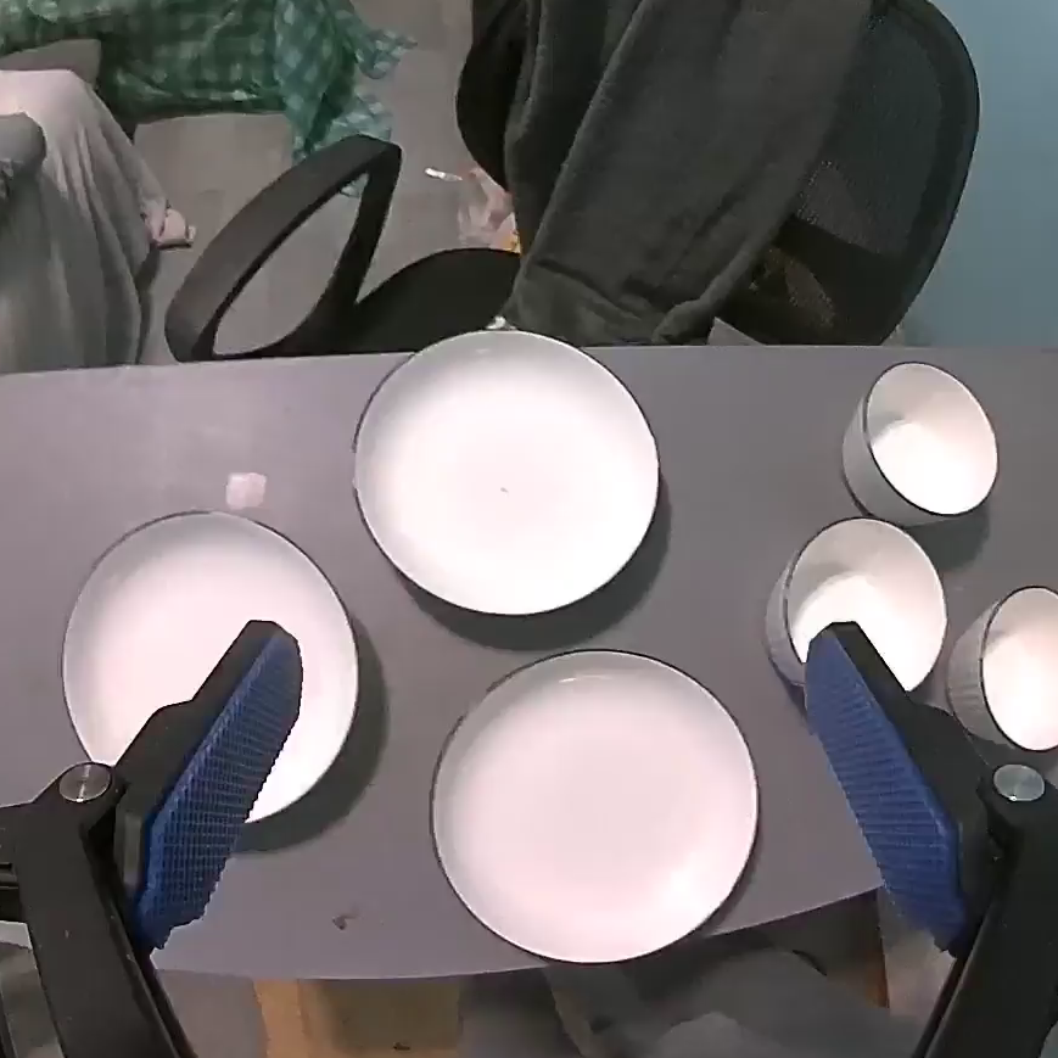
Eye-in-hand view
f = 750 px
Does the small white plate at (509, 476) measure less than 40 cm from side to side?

Yes.

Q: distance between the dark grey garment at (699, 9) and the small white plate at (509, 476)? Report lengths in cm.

Approximately 31.7 cm.

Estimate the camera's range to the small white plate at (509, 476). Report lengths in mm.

Approximately 409 mm.

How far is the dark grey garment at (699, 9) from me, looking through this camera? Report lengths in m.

Approximately 0.419 m.

